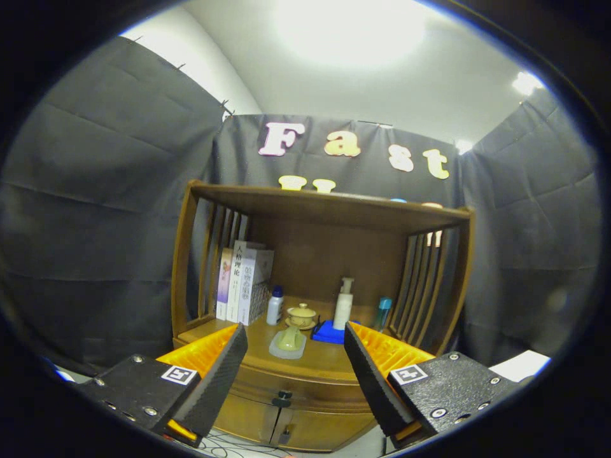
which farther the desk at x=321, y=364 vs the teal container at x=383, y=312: teal container
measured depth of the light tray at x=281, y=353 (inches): 14.1
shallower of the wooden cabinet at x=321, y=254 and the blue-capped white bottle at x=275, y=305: blue-capped white bottle
